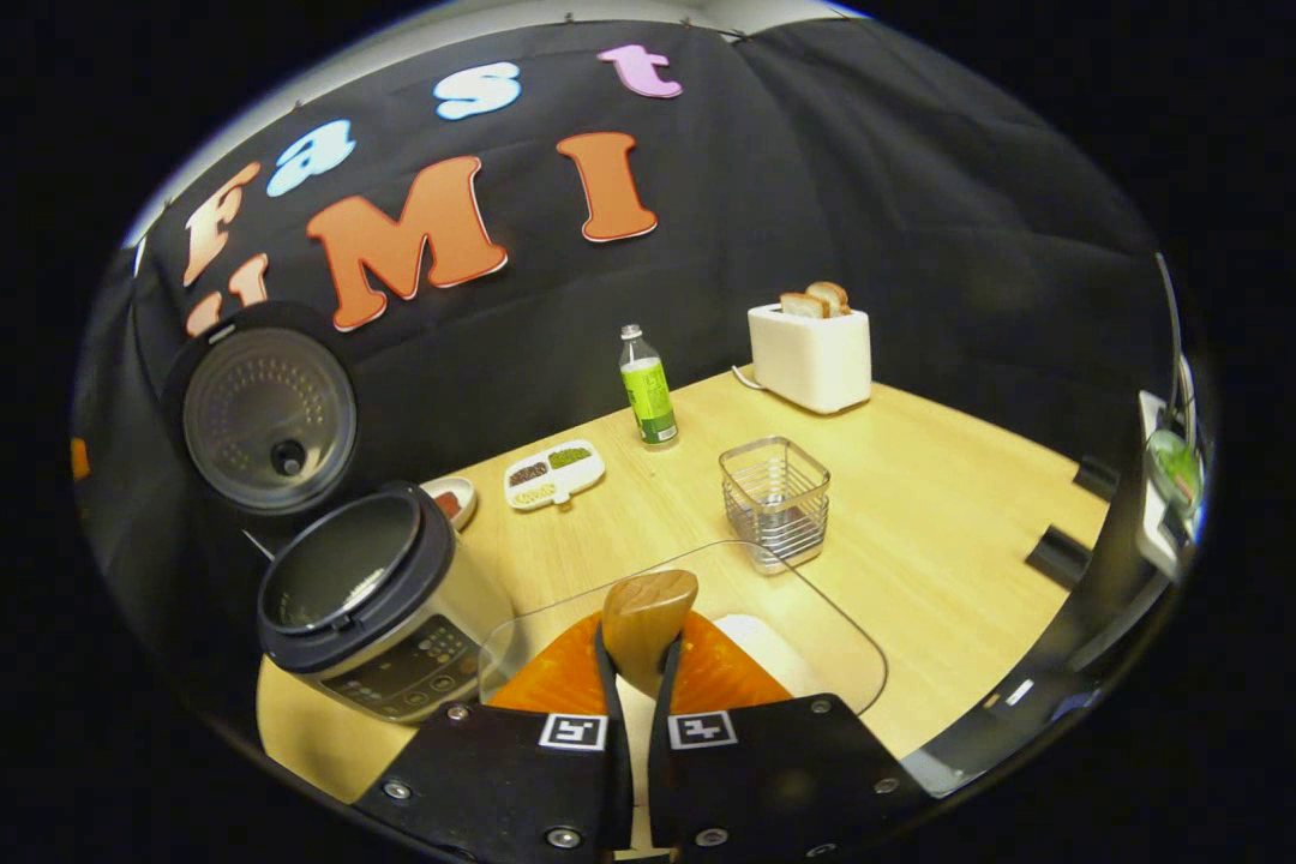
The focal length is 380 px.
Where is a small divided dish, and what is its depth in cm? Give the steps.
Position in the image: (553, 472)
Opposite edges: (506, 496), (601, 456)
Apparent span = √((601 − 506)² + (496 − 456)²) = 103 px
Actual span ≈ 17.2 cm
Distance from the camera = focal length × actual span ÷ apparent span = 380 × 17.2 ÷ 103 = 63.5 cm
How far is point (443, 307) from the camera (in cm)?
62.4
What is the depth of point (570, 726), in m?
0.060
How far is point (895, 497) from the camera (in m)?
0.346
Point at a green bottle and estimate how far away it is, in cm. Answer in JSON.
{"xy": [645, 379], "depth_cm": 55.4}
